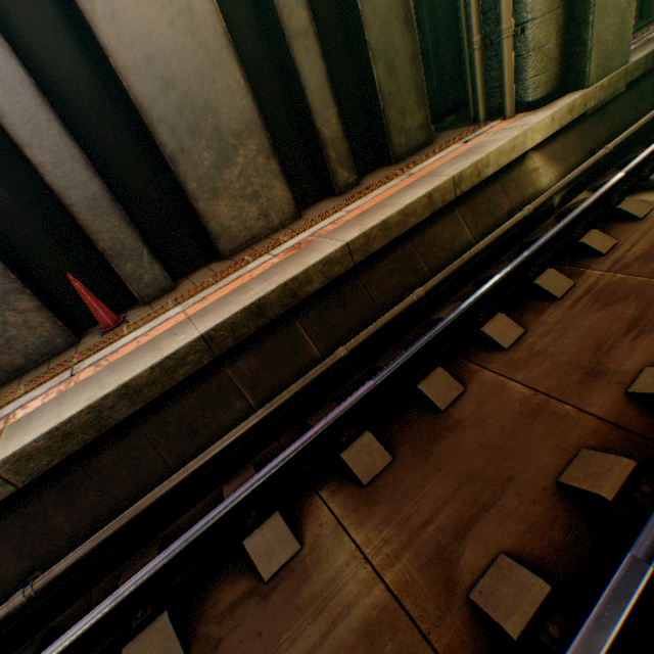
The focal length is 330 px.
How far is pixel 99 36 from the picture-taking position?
3.68m

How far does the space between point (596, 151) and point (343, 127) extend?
4.68 m

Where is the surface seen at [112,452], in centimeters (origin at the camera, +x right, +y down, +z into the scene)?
(-213, 124, 325)

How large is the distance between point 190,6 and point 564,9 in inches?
238

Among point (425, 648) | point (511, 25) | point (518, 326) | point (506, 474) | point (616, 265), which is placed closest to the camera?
point (425, 648)

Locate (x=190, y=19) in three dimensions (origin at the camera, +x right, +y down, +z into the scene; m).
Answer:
(-1.70, -3.82, 4.07)

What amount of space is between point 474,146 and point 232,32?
408cm

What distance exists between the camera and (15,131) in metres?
3.54

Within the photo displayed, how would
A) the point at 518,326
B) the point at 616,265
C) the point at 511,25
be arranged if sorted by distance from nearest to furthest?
the point at 518,326, the point at 616,265, the point at 511,25

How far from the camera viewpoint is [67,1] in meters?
3.71

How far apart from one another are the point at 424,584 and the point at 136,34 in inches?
240

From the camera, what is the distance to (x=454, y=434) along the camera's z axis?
2871 mm

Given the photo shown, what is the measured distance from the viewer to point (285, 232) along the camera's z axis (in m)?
5.29

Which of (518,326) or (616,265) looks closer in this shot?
(518,326)

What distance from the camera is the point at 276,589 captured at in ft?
7.87

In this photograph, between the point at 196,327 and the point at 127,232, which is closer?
the point at 196,327

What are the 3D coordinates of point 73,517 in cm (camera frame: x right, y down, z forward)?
(-241, 181, 310)

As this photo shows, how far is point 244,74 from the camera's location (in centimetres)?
456

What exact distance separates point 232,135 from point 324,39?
7.93 feet

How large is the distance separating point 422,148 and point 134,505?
742 cm

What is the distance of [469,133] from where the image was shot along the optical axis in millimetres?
6250

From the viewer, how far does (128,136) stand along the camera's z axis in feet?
14.3

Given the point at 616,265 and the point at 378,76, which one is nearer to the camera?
the point at 616,265
